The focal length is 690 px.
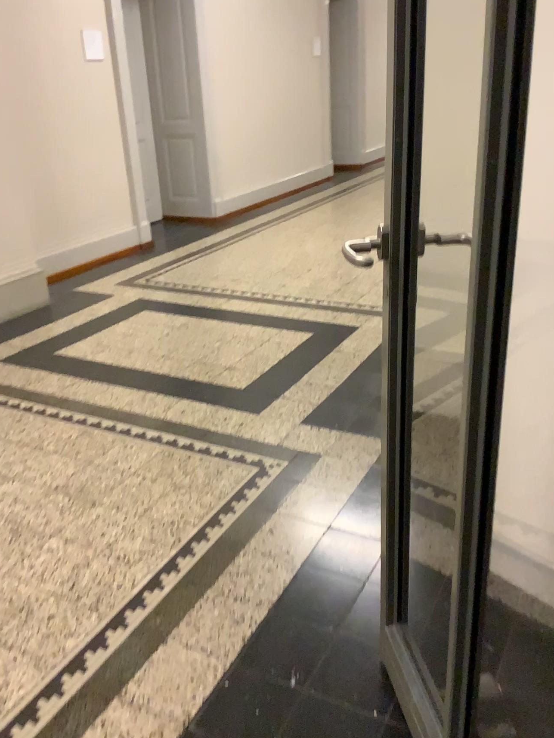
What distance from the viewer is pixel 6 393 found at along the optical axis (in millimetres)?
3302

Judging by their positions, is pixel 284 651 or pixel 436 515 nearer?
pixel 284 651

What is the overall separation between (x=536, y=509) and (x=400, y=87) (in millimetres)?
1203

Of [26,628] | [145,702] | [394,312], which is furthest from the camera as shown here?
[26,628]

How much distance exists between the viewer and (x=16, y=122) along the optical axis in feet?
14.5

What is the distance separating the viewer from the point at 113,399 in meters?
3.19

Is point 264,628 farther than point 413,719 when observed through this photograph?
Yes

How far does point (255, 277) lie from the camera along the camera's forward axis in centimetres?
497

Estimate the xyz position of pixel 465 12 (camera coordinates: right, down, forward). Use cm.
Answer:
(65, -122, 232)

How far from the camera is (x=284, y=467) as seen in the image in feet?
8.48

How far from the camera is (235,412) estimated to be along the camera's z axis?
3029 millimetres

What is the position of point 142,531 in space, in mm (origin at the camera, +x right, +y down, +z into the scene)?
(-439, 531, 2257)

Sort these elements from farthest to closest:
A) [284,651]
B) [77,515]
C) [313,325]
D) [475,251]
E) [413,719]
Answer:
1. [313,325]
2. [77,515]
3. [284,651]
4. [413,719]
5. [475,251]

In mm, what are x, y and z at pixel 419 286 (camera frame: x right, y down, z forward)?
(599, -345, 2867)

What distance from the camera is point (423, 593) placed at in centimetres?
187

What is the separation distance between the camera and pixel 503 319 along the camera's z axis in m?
0.96

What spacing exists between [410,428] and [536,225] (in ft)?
2.69

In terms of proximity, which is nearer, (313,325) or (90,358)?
(90,358)

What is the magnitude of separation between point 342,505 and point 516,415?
0.75m

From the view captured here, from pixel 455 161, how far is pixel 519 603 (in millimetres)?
1591

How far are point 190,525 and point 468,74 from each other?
1854 millimetres

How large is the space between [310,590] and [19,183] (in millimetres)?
3514

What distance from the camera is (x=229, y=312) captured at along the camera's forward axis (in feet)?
14.1
